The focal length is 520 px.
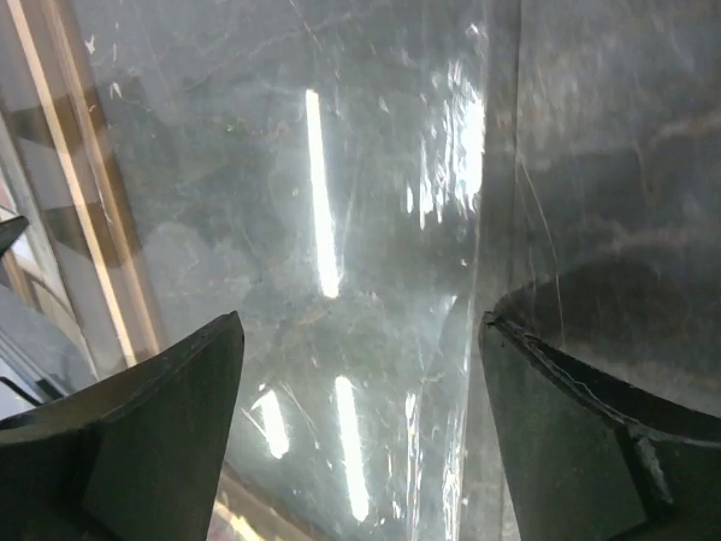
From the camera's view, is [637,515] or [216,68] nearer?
[637,515]

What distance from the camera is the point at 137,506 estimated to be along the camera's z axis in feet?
0.269

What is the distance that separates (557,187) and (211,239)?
16.3cm

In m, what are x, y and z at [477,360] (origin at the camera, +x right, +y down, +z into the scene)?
(0.036, 0.028, 0.162)

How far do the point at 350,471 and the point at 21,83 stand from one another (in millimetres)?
301

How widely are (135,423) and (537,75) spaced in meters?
0.108

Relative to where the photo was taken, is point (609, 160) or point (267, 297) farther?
point (267, 297)

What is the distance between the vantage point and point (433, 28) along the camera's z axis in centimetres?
13.0

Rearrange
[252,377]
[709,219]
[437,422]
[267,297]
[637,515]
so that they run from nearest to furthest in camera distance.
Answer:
1. [637,515]
2. [709,219]
3. [437,422]
4. [267,297]
5. [252,377]

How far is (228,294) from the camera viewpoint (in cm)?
24.9

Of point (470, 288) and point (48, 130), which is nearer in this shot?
point (470, 288)

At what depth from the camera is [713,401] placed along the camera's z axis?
119 millimetres

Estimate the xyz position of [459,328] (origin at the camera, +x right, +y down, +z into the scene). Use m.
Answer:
(0.031, 0.018, 0.161)

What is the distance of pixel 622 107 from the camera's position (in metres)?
0.109

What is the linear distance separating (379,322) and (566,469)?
102 millimetres

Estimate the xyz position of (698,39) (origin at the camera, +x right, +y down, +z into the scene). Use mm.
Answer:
(64, -43, 96)

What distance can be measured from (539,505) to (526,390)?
22mm

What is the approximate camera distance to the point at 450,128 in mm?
137

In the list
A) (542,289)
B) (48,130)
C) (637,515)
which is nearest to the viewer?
(637,515)

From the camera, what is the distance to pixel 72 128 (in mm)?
292

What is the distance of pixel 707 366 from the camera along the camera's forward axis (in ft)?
0.384

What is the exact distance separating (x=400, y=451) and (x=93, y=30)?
0.231m

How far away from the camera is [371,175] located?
6.36 inches
